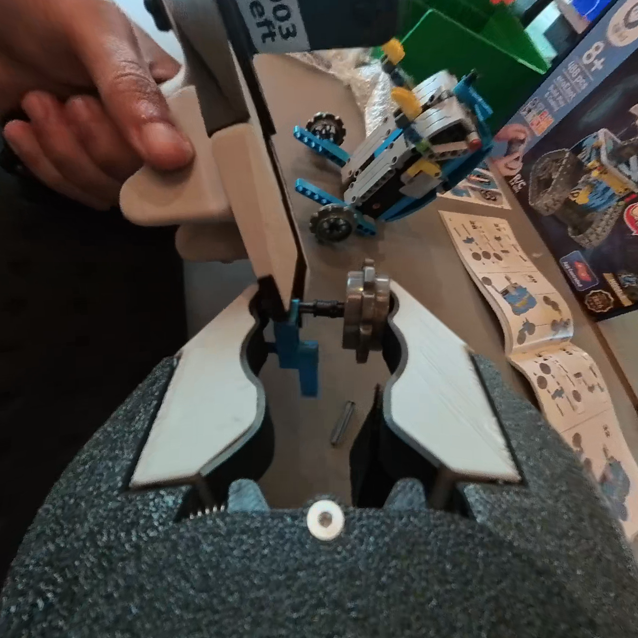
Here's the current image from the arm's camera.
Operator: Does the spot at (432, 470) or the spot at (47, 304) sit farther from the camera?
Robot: spot at (47, 304)
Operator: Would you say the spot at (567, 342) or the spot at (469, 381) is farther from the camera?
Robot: spot at (567, 342)
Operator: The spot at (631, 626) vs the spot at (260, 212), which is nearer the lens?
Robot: spot at (631, 626)
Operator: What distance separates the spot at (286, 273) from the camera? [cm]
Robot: 11.3
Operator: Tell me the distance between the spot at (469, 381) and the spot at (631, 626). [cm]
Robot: 4.7
